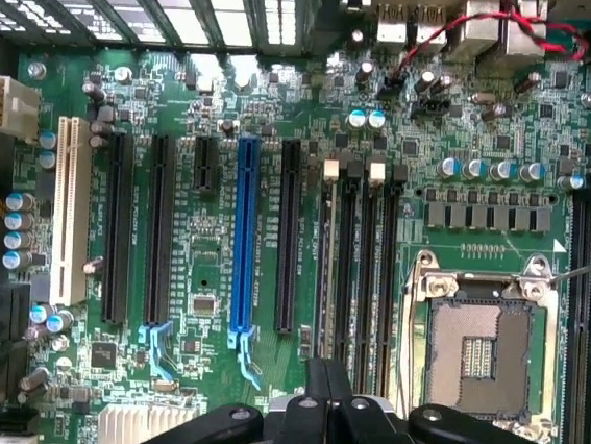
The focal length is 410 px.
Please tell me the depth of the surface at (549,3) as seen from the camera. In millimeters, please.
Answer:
175
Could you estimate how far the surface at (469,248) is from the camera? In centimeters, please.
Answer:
20.1
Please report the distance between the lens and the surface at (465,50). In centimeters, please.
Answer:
18.6
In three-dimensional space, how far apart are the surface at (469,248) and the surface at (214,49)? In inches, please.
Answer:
6.2
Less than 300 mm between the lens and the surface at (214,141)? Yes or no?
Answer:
yes
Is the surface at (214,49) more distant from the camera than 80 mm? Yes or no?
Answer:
yes
